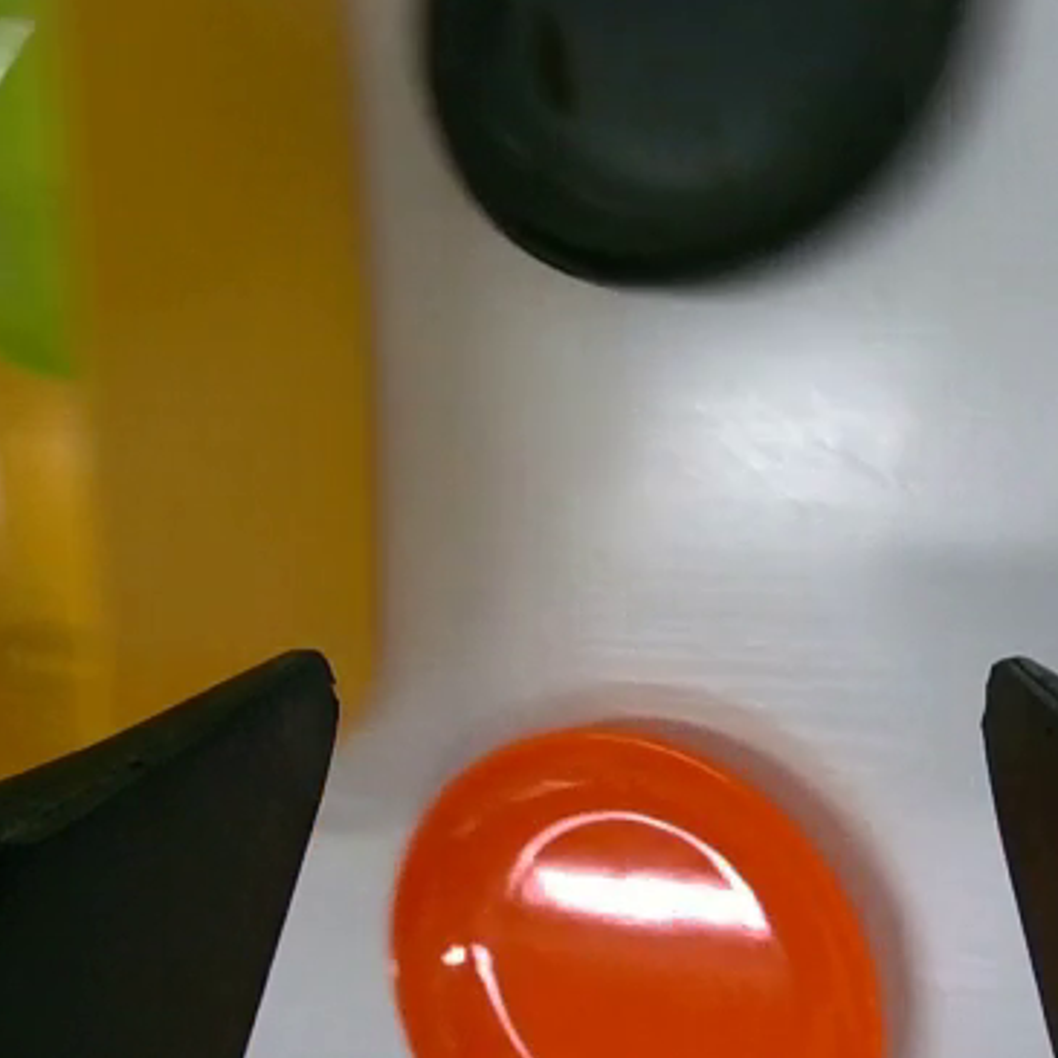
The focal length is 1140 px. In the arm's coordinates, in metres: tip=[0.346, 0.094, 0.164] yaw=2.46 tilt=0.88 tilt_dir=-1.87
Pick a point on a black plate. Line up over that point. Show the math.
Black plate: at (688, 42)
Spot straight below the gripper: (921, 569)
Error right in the picture ≈ -0.061 m
Error up in the picture ≈ 0.134 m
Picture right, in the arm's axes = (cos(yaw), sin(yaw)) = (cos(2.46), sin(2.46)) = (-0.777, 0.630)
Picture up, in the arm's axes = (-sin(yaw), cos(yaw)) = (-0.630, -0.777)
Move = error right × picture right + error up × picture up = -0.061 × (-0.777, 0.630) + 0.134 × (-0.630, -0.777) = (-0.037, -0.143) m
Goal = tip + move = (0.346, 0.094) + (-0.037, -0.143) = (0.309, -0.049) m
Distance to move = √((-0.037)² + (-0.143)²) = 0.148 m
Already lined up (within 0.02 m)? 0.148 ≥ 0.02, so no
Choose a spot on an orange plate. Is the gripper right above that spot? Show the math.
Orange plate: at (636, 984)
Spot straight below the gripper: (921, 569)
Error right in the picture ≈ -0.077 m
Error up in the picture ≈ -0.122 m
Picture right, in the arm's axes = (cos(yaw), sin(yaw)) = (cos(2.46), sin(2.46)) = (-0.777, 0.630)
Picture up, in the arm's axes = (-sin(yaw), cos(yaw)) = (-0.630, -0.777)
Move = error right × picture right + error up × picture up = -0.077 × (-0.777, 0.630) + (-0.122) × (-0.630, -0.777) = (0.137, 0.046) m
Goal = tip + move = (0.346, 0.094) + (0.137, 0.046) = (0.483, 0.140) m
Distance to move = √(0.137² + 0.046²) = 0.145 m
Lined up (within 0.02 m)? 0.145 ≥ 0.02, so no
